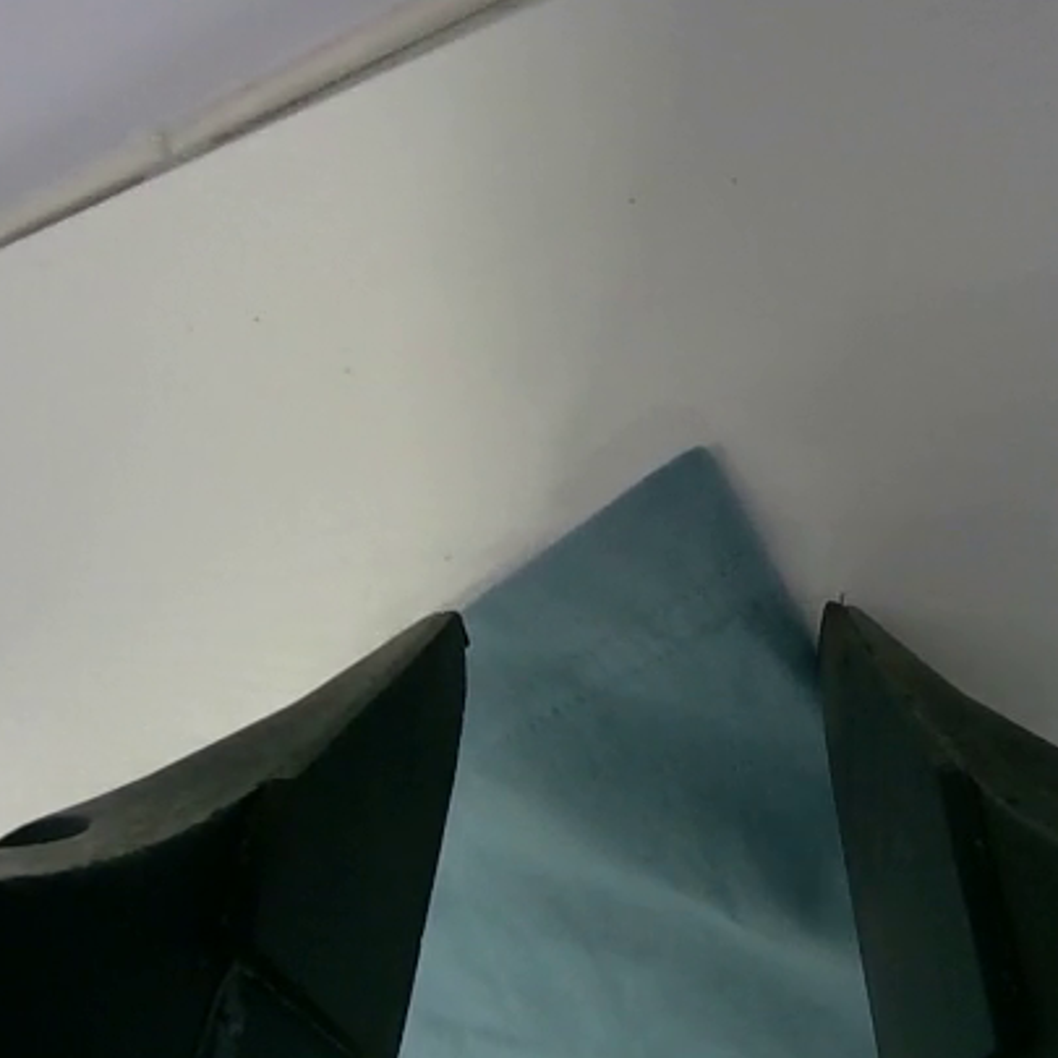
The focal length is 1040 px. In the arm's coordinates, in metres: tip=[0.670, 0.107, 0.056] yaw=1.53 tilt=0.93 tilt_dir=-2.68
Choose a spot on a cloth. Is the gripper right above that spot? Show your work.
Cloth: pixel (641, 952)
Where the gripper would land: (678, 617)
Error right in the image ~ -0.010 m
Error up in the image ~ -0.057 m
Image right, in the arm's axes = (cos(yaw), sin(yaw)) = (cos(1.53), sin(1.53)) = (0.041, 0.999)
Image up, in the arm's axes = (-sin(yaw), cos(yaw)) = (-0.999, 0.041)
Move = error right * image right + error up * image up = -0.010 * (0.041, 0.999) + (-0.057) * (-0.999, 0.041) = (0.057, -0.012) m
Goal = tip + move = (0.670, 0.107) + (0.057, -0.012) = (0.727, 0.095) m
Distance to move = sqrt(0.057**2 + (-0.012)**2) = 0.058 m
Lined up (within 0.02 m)? 0.058 >= 0.02, so no
